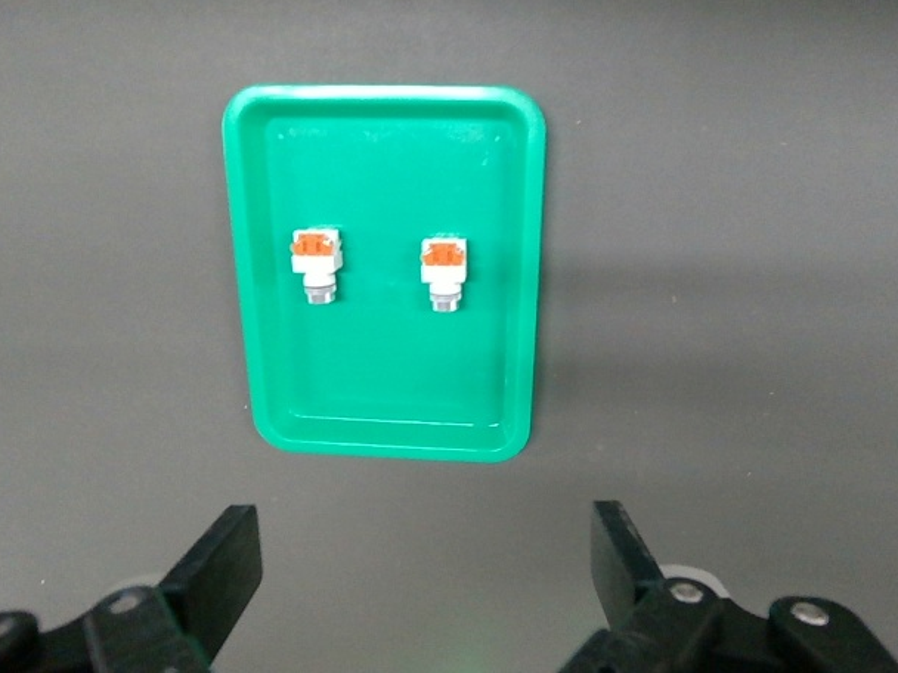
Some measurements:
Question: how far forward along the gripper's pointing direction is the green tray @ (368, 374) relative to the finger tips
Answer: 39.0 cm

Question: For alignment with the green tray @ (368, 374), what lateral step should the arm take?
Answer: Left: 8.3 cm

